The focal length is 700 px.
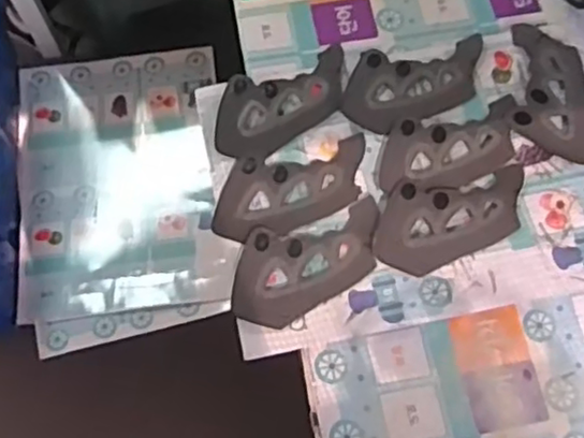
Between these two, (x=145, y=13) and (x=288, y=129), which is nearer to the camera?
(x=288, y=129)

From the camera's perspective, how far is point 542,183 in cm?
92.7

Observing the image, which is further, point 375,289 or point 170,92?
point 170,92

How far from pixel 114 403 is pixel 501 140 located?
1.424 m

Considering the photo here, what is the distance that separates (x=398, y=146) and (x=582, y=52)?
1.044 feet

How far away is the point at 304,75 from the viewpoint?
99.5cm

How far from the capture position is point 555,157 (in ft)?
3.101

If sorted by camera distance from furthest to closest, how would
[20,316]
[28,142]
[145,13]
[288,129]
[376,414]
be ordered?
[145,13] > [28,142] > [20,316] > [288,129] > [376,414]

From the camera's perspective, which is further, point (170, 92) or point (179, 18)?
point (179, 18)

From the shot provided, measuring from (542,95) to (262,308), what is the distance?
0.484 metres

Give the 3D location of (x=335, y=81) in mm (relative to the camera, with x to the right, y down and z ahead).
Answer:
(61, -192, 989)

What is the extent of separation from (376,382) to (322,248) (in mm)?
183

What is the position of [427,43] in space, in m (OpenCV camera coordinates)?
(0.196, -0.251, 1.016)

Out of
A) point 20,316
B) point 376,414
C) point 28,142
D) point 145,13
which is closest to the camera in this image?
point 376,414

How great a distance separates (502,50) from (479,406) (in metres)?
0.512

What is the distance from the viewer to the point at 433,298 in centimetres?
85.7

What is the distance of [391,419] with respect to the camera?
80.8 centimetres

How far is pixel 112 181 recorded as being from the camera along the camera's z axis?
1.382m

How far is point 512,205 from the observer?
0.900m

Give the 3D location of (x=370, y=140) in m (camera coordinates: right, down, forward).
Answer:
(0.108, -0.106, 0.953)

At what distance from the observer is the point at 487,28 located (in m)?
1.029

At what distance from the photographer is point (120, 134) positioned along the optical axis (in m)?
1.419

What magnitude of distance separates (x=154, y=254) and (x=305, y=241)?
1.665 ft
